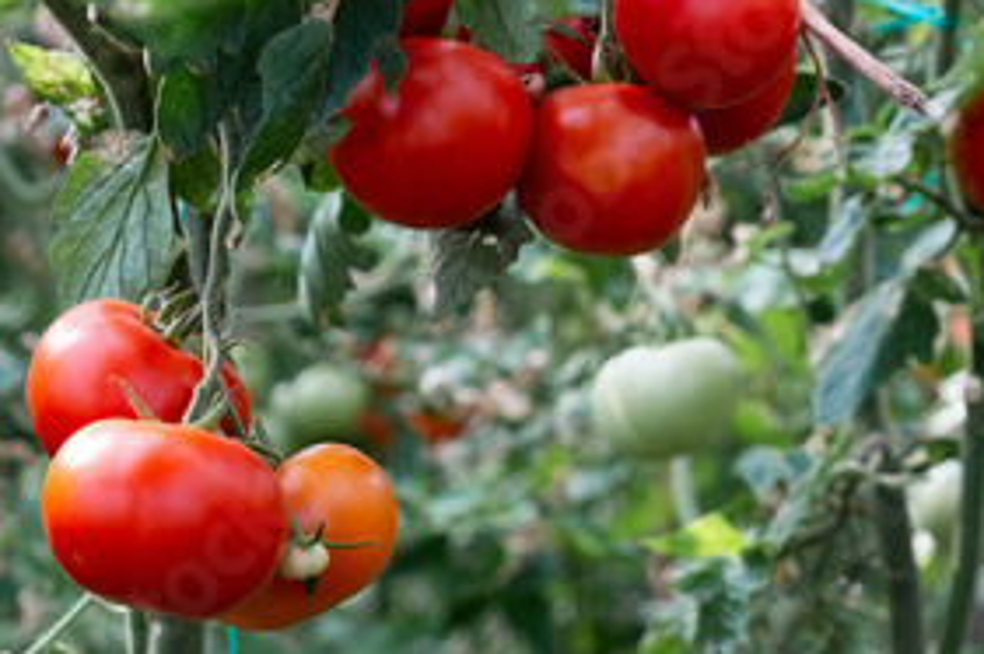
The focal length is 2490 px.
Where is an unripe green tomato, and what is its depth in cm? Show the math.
Position in the image: (667, 396)
Edge pixels: (593, 417), (740, 375)
Size in the image = √((740 - 593)² + (417 - 375)²) = 153 px
Real size ≈ 7.6 cm
Distance from the camera = focal length × real size / size in the image = 2490 × 7.6 / 153 = 123.7 cm
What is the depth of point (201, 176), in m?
0.803
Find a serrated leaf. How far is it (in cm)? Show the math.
Position in the image: (113, 225)
Edge pixels: (92, 299), (138, 138)
Size in the image = √((138 - 92)² + (299 - 138)²) = 167 px
Real size ≈ 5.5 cm
Distance from the camera = focal length × real size / size in the image = 2490 × 5.5 / 167 = 82.0 cm
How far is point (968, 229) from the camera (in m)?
1.110
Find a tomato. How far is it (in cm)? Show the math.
Position in the image: (162, 515)
Edge pixels: (43, 487), (285, 547)
Size in the image = √((285 - 43)² + (547 - 487)²) = 249 px
Real size ≈ 7.2 cm
Distance from the camera = focal length × real size / size in the image = 2490 × 7.2 / 249 = 72.0 cm
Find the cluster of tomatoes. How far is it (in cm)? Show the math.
Position in the image: (586, 127)
Edge pixels: (351, 194), (800, 5)
Size in the image = √((800 - 351)² + (194 - 5)²) = 487 px
Real size ≈ 15.3 cm
Distance from the camera = focal length × real size / size in the image = 2490 × 15.3 / 487 = 78.2 cm
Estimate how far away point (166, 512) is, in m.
0.711
